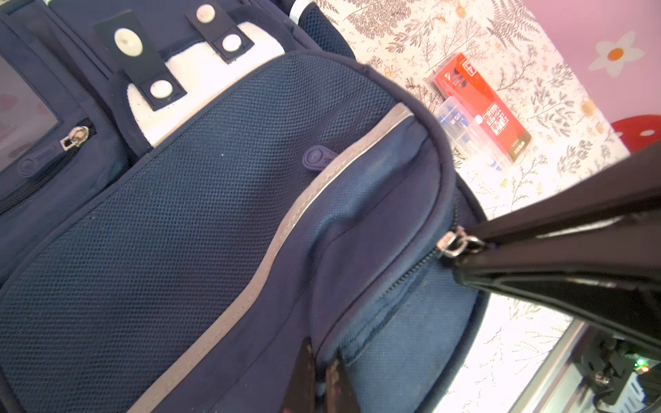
Does the red box at <479, 104> sit beyond the 29 inches mark from the camera? No.
What is the true 3D distance from the red box at <479, 104> to the surface at <258, 99>? ~13.4 inches.
How far is the surface at <350, 128> from where the picture was taken? ~4.8 inches.
Can you see whether the surface at <89, 278> or the surface at <317, 13> is farther from the camera? The surface at <317, 13>.
Measure how much further back the surface at <448, 42> is relative to the surface at <186, 220>. ~8.7 inches.
